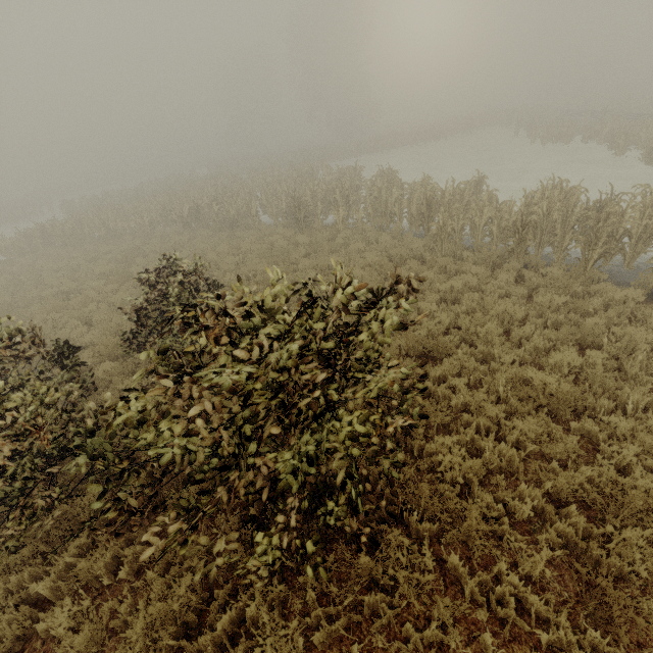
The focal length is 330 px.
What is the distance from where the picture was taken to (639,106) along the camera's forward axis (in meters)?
30.9

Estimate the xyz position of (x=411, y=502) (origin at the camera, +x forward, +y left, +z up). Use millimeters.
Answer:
(4504, -1175, -2428)

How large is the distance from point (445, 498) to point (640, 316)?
6.14m

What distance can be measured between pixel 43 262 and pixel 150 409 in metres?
20.8

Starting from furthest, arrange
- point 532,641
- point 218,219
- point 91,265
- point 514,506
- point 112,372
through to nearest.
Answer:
1. point 218,219
2. point 91,265
3. point 112,372
4. point 514,506
5. point 532,641

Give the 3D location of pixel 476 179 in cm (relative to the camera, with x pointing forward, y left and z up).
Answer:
(1516, -699, 684)

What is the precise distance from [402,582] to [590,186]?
20.9 meters

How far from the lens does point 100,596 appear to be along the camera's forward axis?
4.42 m

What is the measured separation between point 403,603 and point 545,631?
1.45m

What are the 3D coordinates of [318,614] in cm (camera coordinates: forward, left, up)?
(374, 9, -330)

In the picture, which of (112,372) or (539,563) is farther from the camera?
(112,372)

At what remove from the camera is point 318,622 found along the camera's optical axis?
3805 mm

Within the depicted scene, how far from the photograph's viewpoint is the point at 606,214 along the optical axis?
856cm

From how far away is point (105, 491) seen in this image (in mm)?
3588

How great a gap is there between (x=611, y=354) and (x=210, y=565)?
25.0ft

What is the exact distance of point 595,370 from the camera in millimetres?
5832

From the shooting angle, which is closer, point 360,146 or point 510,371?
point 510,371

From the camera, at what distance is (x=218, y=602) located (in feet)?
13.6

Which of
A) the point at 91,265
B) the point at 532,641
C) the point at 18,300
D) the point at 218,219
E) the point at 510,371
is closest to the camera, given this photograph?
the point at 532,641

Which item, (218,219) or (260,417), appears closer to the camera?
(260,417)
